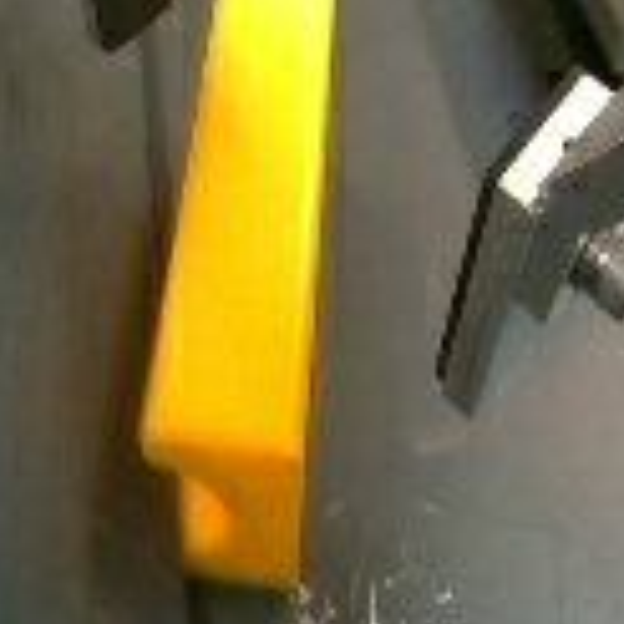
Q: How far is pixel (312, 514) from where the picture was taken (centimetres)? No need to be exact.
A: Roughly 18 centimetres.
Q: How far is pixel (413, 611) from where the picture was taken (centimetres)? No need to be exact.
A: Roughly 17 centimetres.
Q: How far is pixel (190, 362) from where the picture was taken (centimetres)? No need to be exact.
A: Roughly 14 centimetres.
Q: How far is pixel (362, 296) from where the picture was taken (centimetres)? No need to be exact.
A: Roughly 21 centimetres.
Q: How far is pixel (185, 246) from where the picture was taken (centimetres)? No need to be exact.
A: Roughly 16 centimetres.
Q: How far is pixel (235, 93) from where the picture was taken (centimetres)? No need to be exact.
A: Roughly 18 centimetres.
